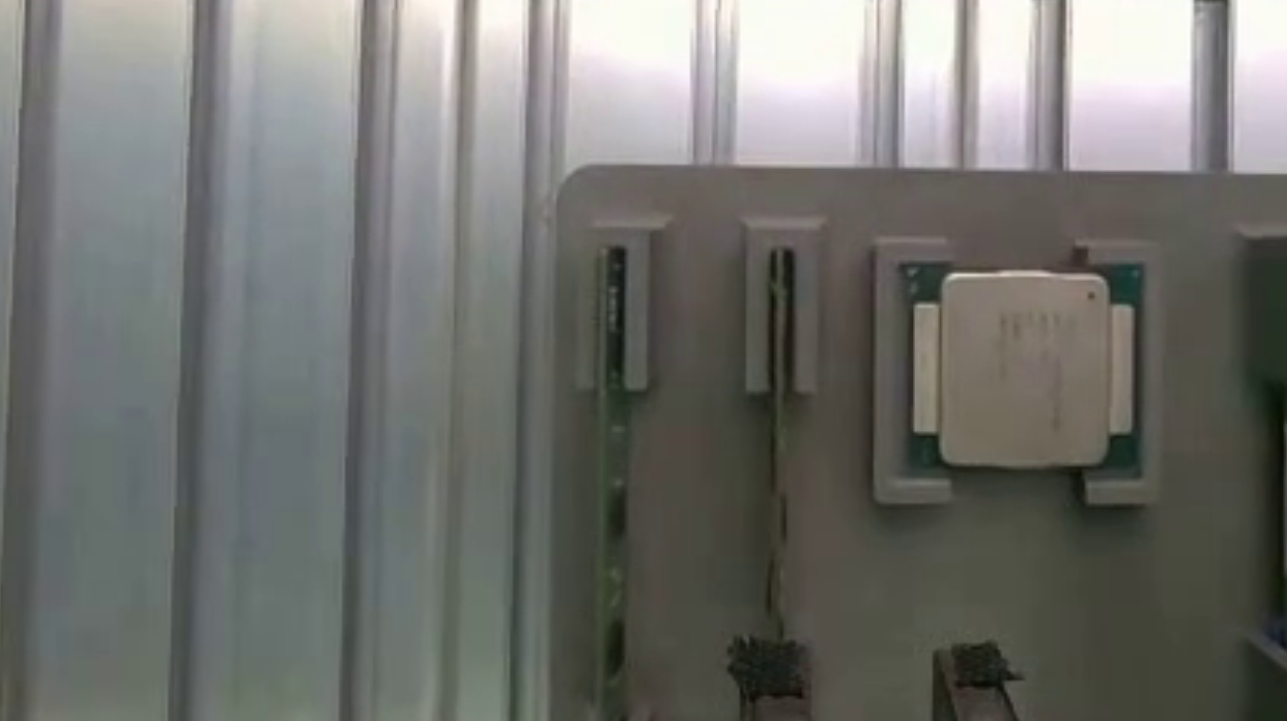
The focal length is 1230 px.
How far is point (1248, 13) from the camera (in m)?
0.296
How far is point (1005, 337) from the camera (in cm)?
27.0
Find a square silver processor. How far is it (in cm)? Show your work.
Pixel: (1024, 334)
Edge pixels: (1024, 275), (1024, 467)
Size in pixels = 467 − 275 = 192 px
Physical size ≈ 4.2 cm
Depth = focal length × physical size ÷ size in pixels = 1230 × 4.2 ÷ 192 = 26.9 cm
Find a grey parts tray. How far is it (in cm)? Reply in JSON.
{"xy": [1120, 582], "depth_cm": 28.2}
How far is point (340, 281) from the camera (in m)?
0.288
